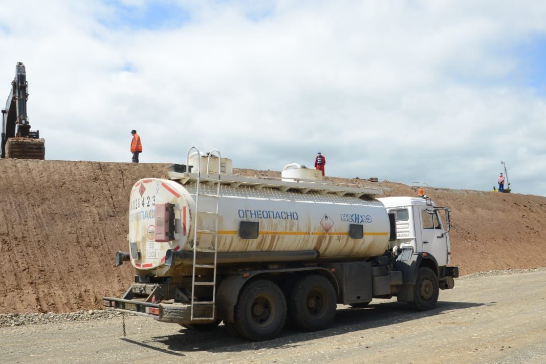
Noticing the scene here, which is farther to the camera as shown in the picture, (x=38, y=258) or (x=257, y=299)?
(x=38, y=258)

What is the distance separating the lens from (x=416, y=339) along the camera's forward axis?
32.1ft

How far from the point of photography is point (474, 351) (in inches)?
334

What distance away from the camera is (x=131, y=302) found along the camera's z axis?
1009 centimetres

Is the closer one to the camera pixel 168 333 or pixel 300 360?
pixel 300 360

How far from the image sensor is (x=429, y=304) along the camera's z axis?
13896 mm

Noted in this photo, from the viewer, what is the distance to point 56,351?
9582 millimetres

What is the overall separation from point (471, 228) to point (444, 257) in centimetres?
2156

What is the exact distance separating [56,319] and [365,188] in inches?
335

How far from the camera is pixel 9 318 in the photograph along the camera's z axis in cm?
1326

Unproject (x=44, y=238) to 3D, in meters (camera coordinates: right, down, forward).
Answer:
(-7.89, 1.95, 18.18)

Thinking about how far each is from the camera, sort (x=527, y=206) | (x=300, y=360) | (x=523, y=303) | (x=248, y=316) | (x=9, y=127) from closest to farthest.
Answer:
1. (x=300, y=360)
2. (x=248, y=316)
3. (x=523, y=303)
4. (x=9, y=127)
5. (x=527, y=206)

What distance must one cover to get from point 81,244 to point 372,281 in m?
10.8

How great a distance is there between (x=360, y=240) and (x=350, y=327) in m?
2.12

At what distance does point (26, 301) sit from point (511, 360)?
1320 centimetres

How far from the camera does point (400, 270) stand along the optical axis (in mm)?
13605

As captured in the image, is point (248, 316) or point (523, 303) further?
point (523, 303)

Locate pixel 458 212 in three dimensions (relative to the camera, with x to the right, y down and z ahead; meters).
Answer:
(12.96, 2.16, 36.63)

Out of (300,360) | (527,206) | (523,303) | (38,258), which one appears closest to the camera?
(300,360)

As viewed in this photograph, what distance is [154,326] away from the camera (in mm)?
12391

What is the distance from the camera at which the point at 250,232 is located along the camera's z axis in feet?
34.5

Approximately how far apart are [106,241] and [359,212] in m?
10.5

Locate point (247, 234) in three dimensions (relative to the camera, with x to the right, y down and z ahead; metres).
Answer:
(-0.51, 1.05, 10.46)
